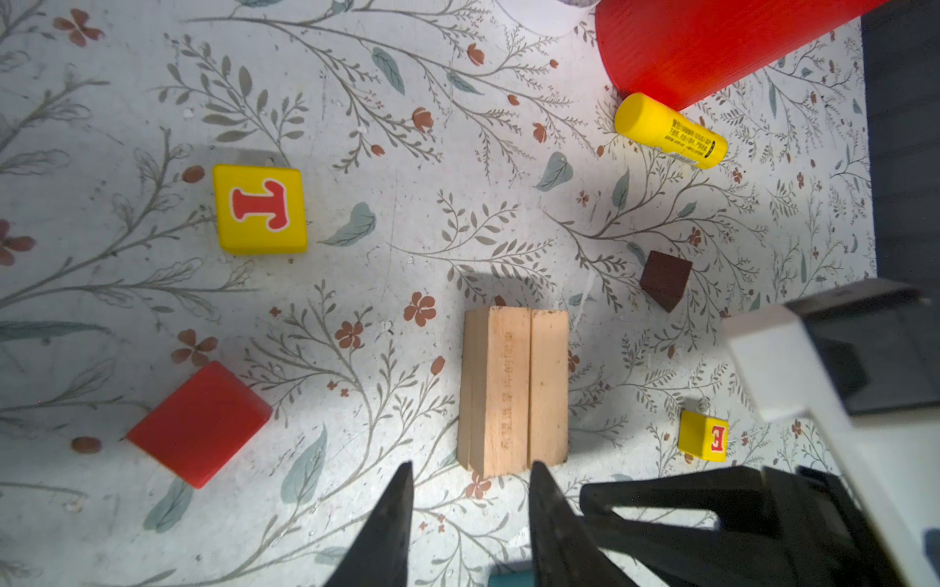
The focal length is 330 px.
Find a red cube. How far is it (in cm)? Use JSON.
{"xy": [197, 429], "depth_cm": 11.8}
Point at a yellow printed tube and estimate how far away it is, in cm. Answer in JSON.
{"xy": [647, 121], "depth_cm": 22.1}
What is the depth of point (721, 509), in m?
0.147
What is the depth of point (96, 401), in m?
0.118
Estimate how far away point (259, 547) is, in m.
0.137
